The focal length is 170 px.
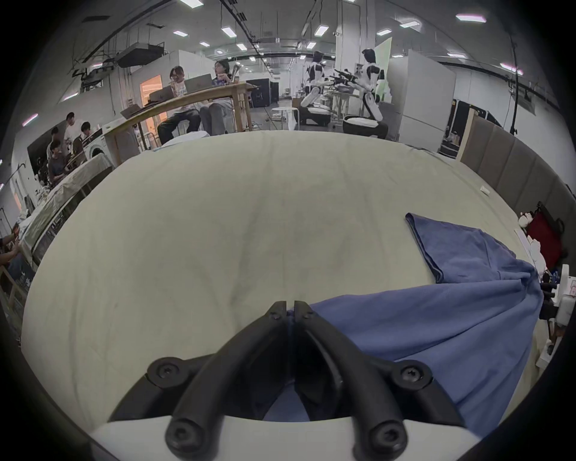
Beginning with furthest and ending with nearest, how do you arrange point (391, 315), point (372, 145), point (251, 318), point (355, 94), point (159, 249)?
point (355, 94) > point (372, 145) > point (159, 249) > point (251, 318) > point (391, 315)

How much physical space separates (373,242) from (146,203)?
0.423 meters

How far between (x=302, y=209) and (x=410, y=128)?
3127mm

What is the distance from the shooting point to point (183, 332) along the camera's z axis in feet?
0.407

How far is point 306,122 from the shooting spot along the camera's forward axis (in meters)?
2.816

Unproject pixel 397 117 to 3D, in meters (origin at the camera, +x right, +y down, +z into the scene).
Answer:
(1.823, -1.915, 2.071)

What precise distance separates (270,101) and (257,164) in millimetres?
7838

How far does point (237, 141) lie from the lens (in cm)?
53.4

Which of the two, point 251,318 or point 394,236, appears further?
point 394,236

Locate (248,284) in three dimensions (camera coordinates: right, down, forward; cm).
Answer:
(-4.1, 5.5, 16.6)

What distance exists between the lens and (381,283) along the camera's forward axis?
0.539 feet

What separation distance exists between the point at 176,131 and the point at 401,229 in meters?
2.751

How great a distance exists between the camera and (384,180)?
33.2 centimetres

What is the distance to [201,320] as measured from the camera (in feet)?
0.447

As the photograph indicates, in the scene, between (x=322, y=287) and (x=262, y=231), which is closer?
(x=322, y=287)

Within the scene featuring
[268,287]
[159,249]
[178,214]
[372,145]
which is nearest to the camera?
[268,287]

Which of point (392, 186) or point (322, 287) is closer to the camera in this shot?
point (322, 287)

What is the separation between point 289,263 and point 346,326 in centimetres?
9.0

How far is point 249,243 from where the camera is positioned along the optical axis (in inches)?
8.08

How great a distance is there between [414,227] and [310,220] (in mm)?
164

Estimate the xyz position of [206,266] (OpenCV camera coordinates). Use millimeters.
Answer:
(-94, 41, 179)

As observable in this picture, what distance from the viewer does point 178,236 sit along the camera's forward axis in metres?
0.211

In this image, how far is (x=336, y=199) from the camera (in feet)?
0.890
